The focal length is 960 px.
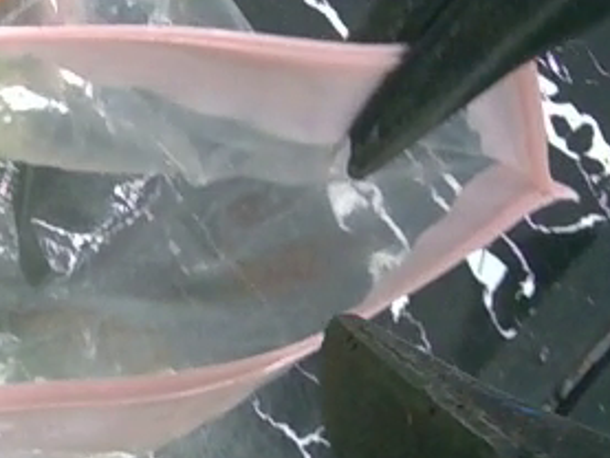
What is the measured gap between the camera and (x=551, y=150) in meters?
0.41

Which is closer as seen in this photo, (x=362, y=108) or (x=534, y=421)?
(x=534, y=421)

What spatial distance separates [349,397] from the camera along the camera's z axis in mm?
142

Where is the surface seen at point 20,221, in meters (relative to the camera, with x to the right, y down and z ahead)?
(-0.085, -0.002, 0.278)

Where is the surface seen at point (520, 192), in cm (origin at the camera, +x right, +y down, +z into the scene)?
(3.5, -0.6, 17.5)

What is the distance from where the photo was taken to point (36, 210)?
0.28 metres

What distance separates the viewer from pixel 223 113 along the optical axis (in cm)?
12.5

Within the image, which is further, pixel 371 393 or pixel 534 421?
pixel 371 393

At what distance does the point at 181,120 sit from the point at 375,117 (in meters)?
0.03

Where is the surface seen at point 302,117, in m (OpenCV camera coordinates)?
(-0.001, -0.015, 0.129)

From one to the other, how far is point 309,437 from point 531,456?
22.6 centimetres

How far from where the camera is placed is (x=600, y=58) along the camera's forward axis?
1.420ft

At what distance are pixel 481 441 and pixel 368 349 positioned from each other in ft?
0.11

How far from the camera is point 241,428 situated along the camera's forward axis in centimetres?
30.5

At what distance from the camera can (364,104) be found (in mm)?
129

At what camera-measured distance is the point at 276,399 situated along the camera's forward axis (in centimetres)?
31.4

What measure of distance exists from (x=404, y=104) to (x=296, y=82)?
0.047 feet

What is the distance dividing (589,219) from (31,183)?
227mm

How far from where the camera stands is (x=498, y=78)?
127 mm

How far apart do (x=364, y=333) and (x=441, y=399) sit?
0.092 ft
